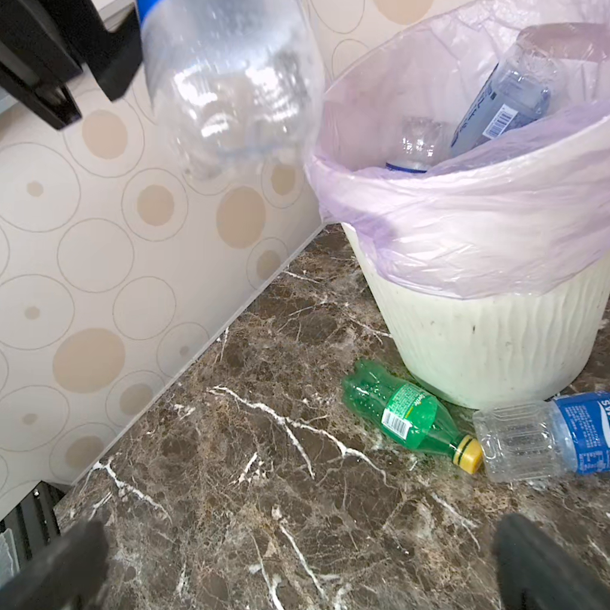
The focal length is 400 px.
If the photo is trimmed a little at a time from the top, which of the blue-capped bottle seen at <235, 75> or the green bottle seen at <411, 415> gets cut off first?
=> the blue-capped bottle
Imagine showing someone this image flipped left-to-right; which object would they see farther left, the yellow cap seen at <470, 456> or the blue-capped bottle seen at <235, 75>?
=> the yellow cap
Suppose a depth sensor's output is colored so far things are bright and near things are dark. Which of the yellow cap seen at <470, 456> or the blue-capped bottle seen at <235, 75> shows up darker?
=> the blue-capped bottle
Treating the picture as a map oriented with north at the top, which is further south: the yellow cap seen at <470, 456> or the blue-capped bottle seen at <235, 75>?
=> the yellow cap
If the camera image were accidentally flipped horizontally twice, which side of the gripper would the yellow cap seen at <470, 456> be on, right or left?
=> right
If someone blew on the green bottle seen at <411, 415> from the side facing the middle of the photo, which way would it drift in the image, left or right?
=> right
